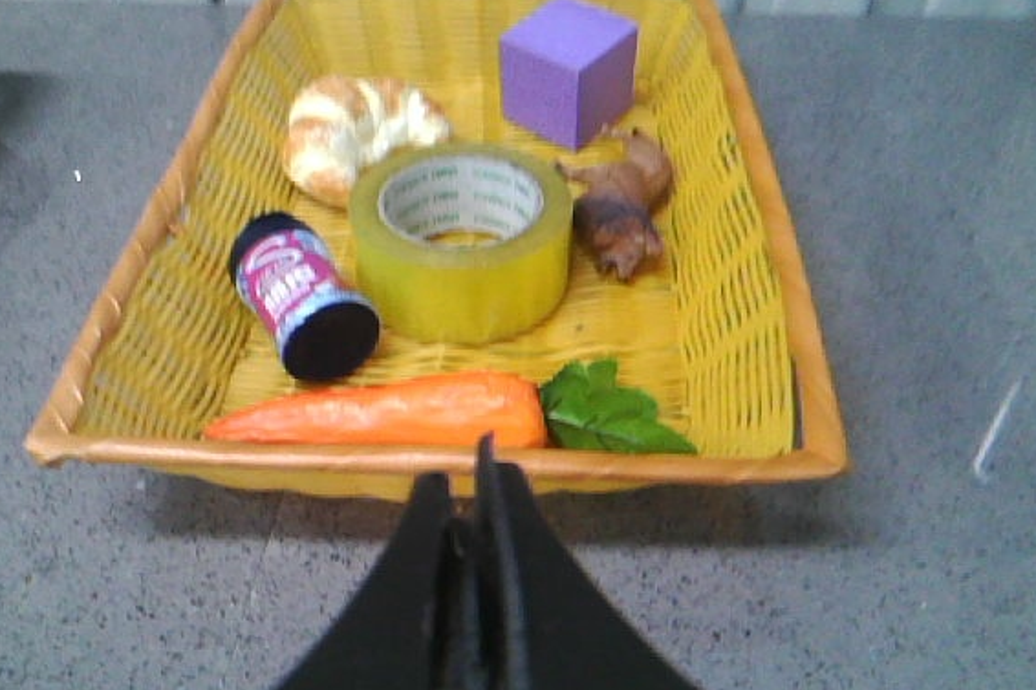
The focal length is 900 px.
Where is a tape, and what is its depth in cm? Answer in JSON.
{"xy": [462, 226], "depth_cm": 49.7}
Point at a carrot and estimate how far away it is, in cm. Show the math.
Position in the image: (456, 405)
Edges: (244, 408), (540, 408)
Span in the image = 540 - 244 = 296 px
Actual span ≈ 12.4 cm
Depth = focal length × actual span / span in the image = 900 × 12.4 / 296 = 37.7 cm
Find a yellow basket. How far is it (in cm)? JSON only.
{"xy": [712, 330], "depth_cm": 40.8}
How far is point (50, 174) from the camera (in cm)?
56.9
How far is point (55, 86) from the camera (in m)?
0.656
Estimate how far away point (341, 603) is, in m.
0.344
